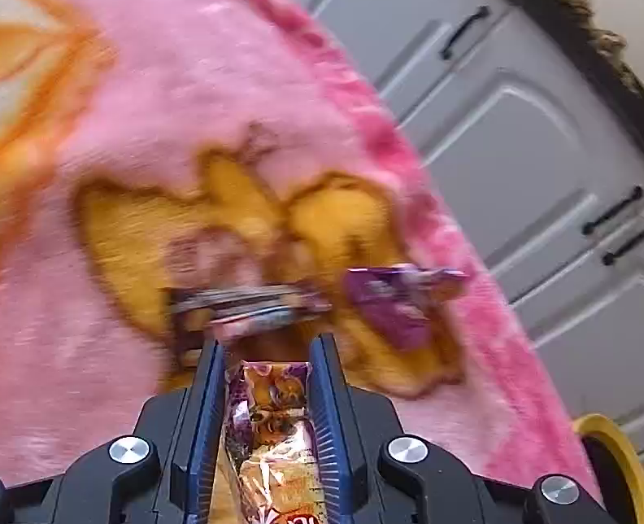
Out of point (406, 472) and point (491, 83), the one further from the camera is point (491, 83).
The distance from the camera to point (367, 485) is 7.7 cm.
Relative to the camera, point (51, 14) sits at a depth of 23.3 cm.
A straight line from point (406, 472) to point (491, 83) would be 83.9 cm long.
The camera is separated from point (2, 508) by 5.9 cm.
